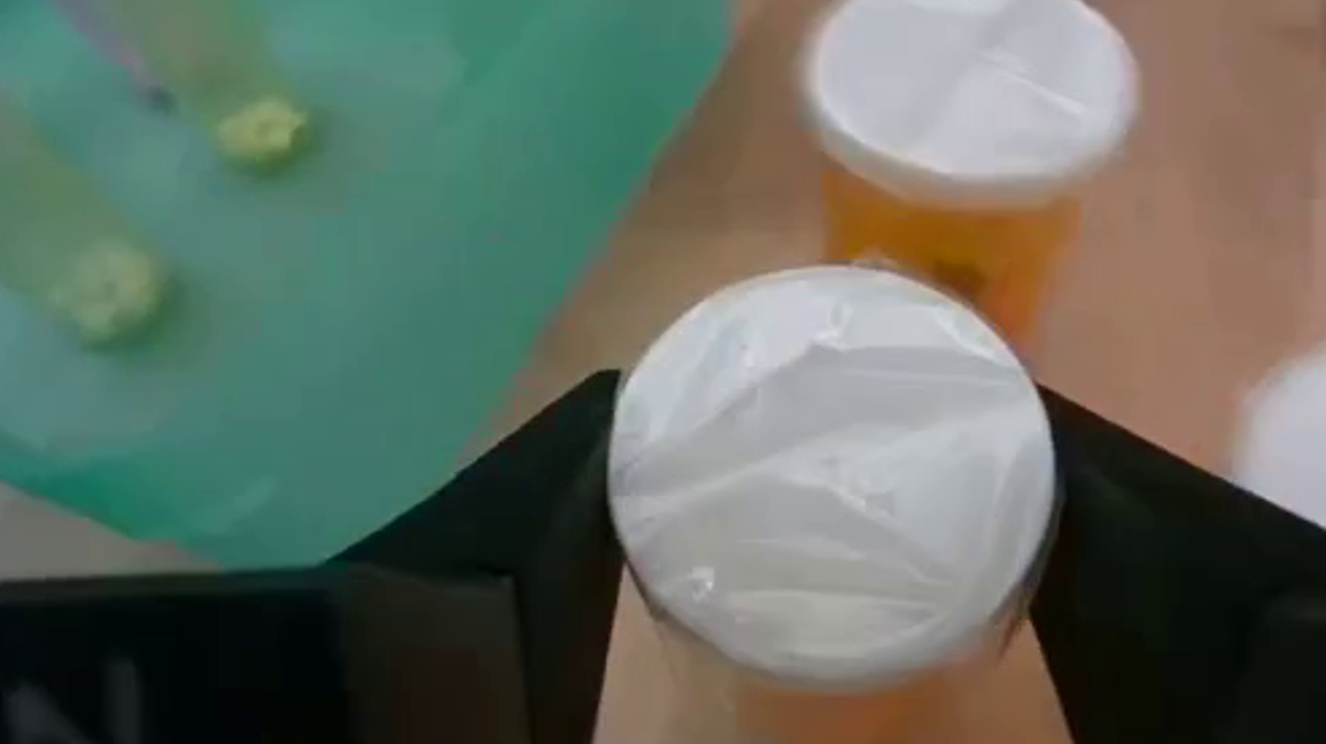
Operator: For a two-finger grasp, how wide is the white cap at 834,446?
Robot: About 0.044 meters
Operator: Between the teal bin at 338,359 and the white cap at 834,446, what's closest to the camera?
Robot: The white cap
